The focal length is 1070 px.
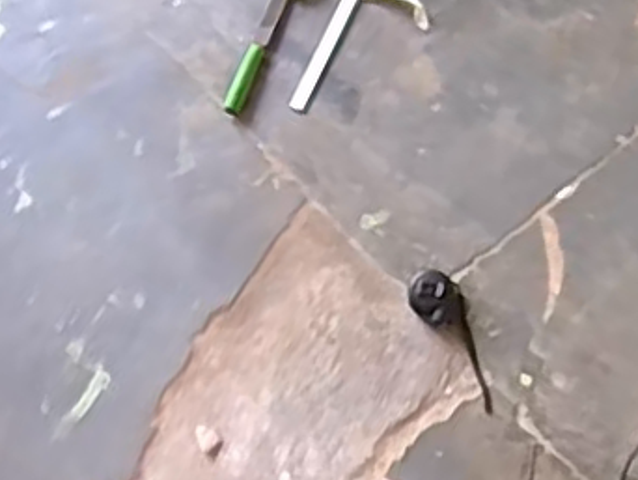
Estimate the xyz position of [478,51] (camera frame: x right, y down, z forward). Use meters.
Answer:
(0.231, -0.273, 1.529)

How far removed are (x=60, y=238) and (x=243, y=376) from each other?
1.133ft

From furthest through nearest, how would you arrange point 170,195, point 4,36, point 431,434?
point 4,36, point 170,195, point 431,434

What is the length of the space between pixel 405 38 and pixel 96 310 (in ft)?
1.928

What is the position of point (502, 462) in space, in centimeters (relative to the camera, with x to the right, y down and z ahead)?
(22.5, 27.1, 131.9)

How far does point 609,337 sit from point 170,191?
0.640 m

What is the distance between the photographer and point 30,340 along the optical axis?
150.4 centimetres

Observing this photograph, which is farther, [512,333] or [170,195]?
[170,195]

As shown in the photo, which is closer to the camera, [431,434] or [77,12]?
[431,434]

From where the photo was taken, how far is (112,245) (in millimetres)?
1527

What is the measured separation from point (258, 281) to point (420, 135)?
0.305 m

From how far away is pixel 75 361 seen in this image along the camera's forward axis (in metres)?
1.476

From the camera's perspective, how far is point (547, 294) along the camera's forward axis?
1378 millimetres

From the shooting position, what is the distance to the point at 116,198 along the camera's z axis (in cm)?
155.4

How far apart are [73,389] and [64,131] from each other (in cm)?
39.8

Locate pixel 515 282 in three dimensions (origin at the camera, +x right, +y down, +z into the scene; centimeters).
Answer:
(25.8, 5.6, 139.7)

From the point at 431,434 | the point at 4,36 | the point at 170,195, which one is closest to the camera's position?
the point at 431,434

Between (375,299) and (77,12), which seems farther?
(77,12)

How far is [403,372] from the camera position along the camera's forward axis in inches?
54.64

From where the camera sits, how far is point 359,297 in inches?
56.57

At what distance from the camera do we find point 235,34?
1612mm

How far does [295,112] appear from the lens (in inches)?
60.70

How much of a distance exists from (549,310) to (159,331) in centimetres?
52.2
